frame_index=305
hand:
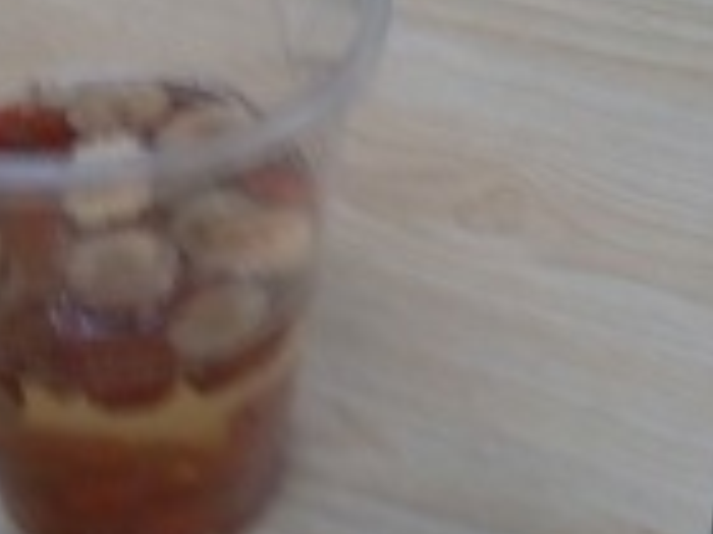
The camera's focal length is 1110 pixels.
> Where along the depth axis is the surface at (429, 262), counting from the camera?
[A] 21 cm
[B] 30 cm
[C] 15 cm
A
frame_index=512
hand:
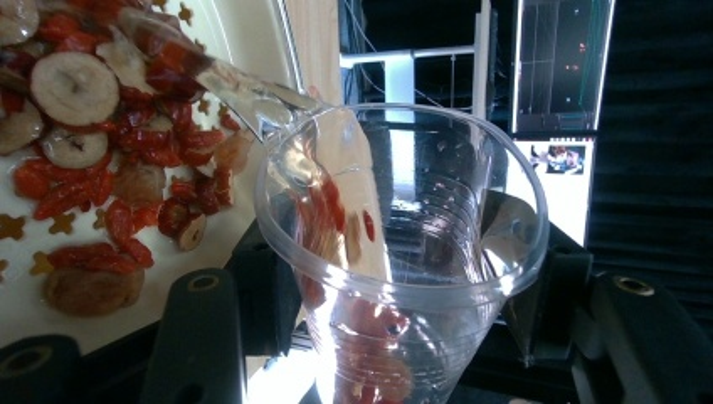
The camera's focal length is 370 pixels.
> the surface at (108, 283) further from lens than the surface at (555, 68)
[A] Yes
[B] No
B
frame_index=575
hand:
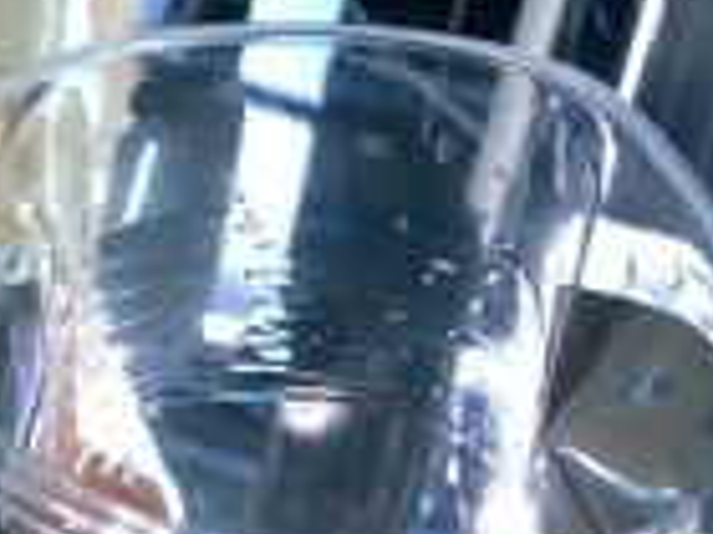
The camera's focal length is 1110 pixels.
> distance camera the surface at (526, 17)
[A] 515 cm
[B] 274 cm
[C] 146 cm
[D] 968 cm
C
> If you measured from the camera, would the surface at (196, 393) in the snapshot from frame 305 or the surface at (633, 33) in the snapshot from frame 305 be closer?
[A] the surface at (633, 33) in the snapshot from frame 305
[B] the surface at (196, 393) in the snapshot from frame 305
B
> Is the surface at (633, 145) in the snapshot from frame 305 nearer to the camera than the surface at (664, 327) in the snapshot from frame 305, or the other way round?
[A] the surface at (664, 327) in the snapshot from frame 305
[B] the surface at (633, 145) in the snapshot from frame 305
A
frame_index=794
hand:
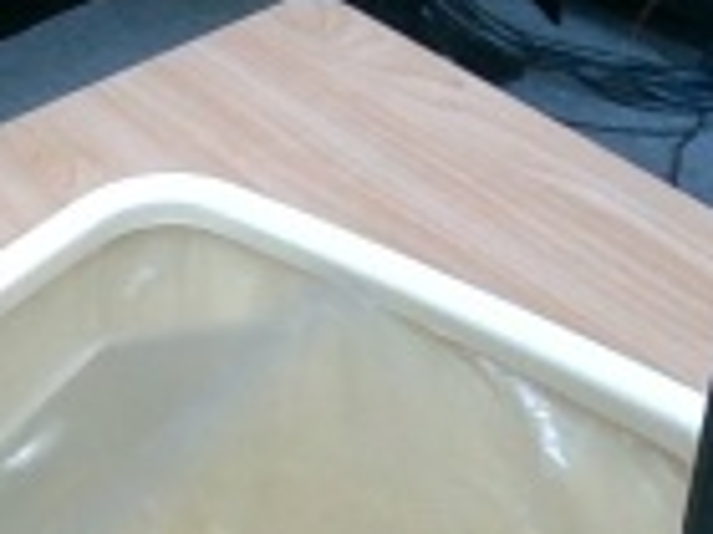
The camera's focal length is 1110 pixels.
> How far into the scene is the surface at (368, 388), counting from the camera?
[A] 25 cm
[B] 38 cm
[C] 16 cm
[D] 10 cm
A
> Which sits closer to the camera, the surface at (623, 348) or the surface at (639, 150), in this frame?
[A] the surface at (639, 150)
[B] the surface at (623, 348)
B
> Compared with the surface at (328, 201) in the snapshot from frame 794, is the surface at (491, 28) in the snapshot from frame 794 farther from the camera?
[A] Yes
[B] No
A
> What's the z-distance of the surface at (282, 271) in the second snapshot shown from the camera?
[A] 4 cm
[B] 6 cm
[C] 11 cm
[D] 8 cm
D
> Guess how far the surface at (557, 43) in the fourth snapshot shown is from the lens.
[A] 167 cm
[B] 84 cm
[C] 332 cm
A
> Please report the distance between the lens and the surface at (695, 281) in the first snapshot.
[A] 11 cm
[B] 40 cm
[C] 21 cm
C
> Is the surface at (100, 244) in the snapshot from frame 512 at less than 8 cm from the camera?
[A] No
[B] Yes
A
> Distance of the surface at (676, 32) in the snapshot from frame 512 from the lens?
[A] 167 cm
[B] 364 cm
A
